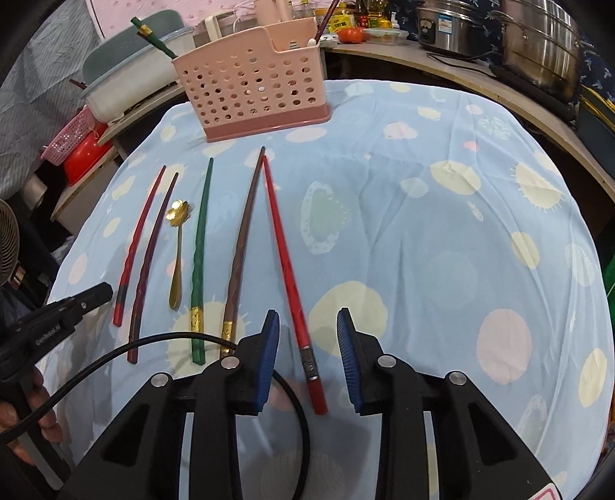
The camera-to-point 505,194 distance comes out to 158 millimeters.
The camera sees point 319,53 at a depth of 198 millimeters.
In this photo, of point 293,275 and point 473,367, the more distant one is point 293,275.
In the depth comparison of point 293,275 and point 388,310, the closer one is point 388,310.
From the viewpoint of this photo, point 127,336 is 147 millimeters away.
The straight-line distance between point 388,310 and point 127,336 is 201 millimeters.
